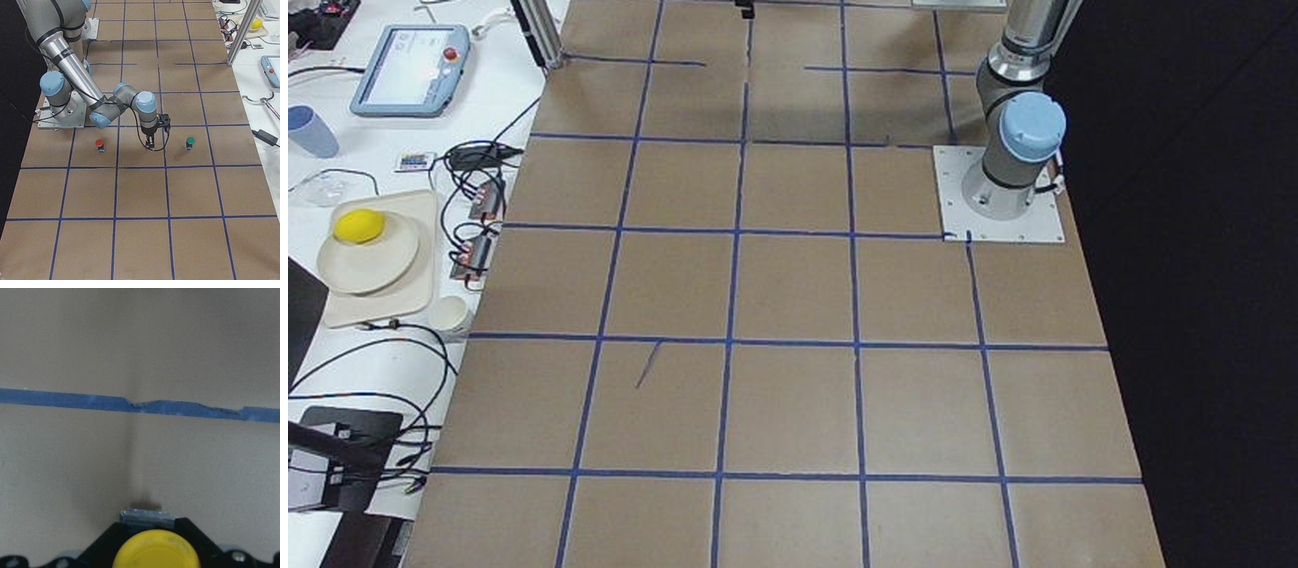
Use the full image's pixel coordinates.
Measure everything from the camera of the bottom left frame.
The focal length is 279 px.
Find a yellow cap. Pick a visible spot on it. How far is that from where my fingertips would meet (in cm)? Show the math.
Where the fingertips would meet: pixel (149, 532), depth ~ 16.0 cm
Yellow cap: pixel (157, 556), depth ~ 12.0 cm
Ahead = object depth - fingertip depth = 12.0 - 16.0 = -4.0 cm
Right of the fingertips ~ 0.0 cm
Down from the fingertips ~ -0.4 cm
Total distance = sqrt(ahead**2 + right**2 + down**2) = sqrt((-4.0)**2 + 0.0**2 + (-0.4)**2) = 4.0 cm
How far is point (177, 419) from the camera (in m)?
0.20
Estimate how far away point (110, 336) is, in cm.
19.0
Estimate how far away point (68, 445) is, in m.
0.19
